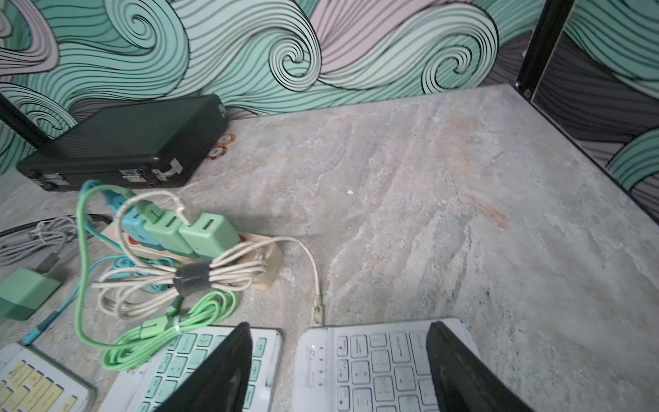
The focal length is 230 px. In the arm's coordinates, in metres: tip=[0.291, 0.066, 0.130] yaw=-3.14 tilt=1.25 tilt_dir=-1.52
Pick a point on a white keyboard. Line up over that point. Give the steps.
White keyboard: at (362, 368)
Where the gripper would land: (357, 391)
Offset right in the image ≈ 0.005 m
Offset up in the image ≈ 0.015 m
Image right, in the arm's axes = (cos(yaw), sin(yaw)) = (cos(-3.14), sin(-3.14)) = (-1.000, -0.002)
Image up, in the arm's axes = (-sin(yaw), cos(yaw)) = (0.002, -1.000)
Move = offset right · image right + offset up · image up = 0.005 · (-1.000, -0.002) + 0.015 · (0.002, -1.000) = (-0.005, -0.015) m
New position = tip + move = (0.291, 0.066) + (-0.005, -0.015) = (0.286, 0.051) m
Length of the move = √((-0.005)² + (-0.015)²) = 0.016 m
Lined up before moving (within 0.02 m)? 0.016 < 0.02, so yes
